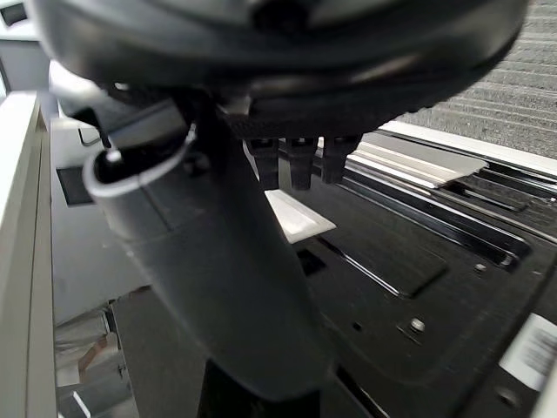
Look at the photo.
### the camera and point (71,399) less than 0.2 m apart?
yes

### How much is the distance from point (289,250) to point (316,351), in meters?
0.028 m

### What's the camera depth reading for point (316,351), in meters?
0.069 m

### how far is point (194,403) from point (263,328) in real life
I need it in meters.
0.066 m

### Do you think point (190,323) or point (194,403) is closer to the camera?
point (190,323)

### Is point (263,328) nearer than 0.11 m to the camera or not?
yes

